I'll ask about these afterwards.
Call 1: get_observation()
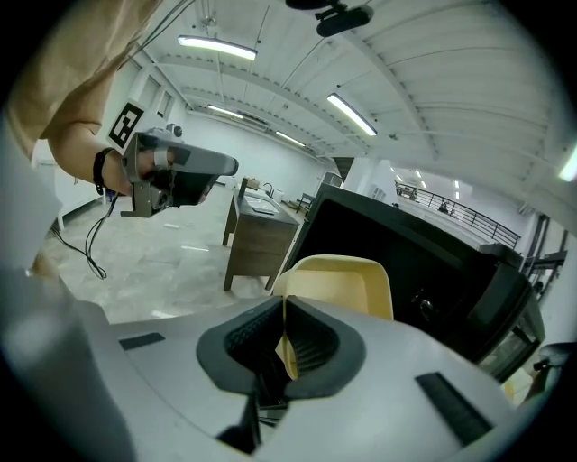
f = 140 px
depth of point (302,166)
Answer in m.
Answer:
5.50 meters
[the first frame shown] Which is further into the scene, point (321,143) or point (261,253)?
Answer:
point (321,143)
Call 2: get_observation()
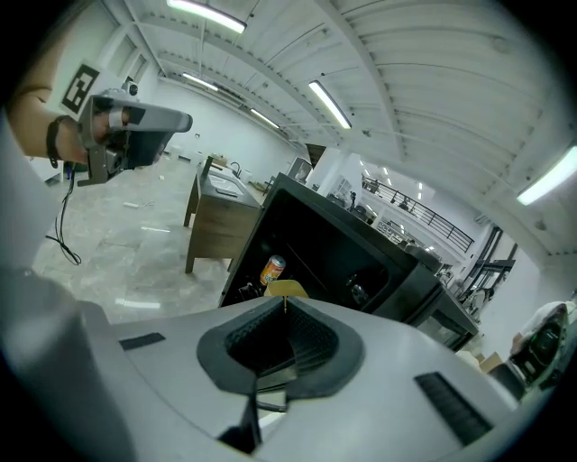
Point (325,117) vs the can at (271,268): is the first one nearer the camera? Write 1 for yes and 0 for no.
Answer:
0
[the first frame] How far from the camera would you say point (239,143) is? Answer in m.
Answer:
4.64 meters
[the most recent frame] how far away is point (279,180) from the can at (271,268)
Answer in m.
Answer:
0.29 meters
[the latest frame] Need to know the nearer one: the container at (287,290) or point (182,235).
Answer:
the container at (287,290)
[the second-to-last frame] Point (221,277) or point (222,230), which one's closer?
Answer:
point (221,277)
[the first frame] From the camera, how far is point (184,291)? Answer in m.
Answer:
0.90 meters
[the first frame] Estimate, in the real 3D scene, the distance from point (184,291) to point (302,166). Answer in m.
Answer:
5.78 meters
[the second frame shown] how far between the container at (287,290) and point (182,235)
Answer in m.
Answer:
1.49 meters
